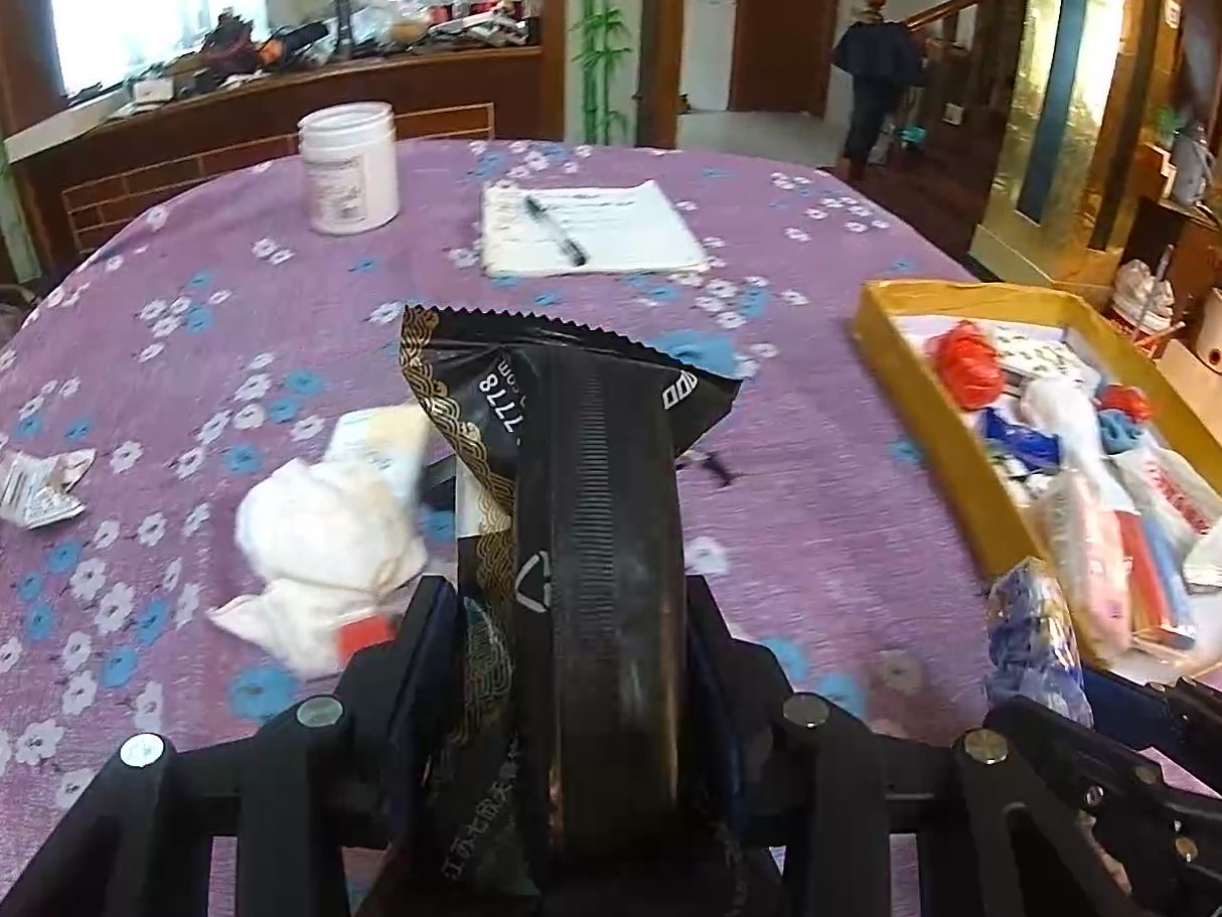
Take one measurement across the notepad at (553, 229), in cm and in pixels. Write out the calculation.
Actual size ≈ 18.0 cm
Edge pixels: (480, 230), (688, 228)
Size in pixels = sqrt((688 - 480)^2 + (230 - 228)^2) = 208 px
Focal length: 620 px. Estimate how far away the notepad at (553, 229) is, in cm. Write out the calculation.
Depth = focal length * actual size / size in pixels = 620 * 18.0 / 208 = 53.7 cm
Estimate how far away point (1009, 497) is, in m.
0.224
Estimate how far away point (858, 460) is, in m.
0.301
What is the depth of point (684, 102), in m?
4.225
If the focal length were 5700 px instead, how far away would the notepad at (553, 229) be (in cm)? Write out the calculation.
Depth = focal length * actual size / size in pixels = 5700 * 18.0 / 208 = 493.3 cm
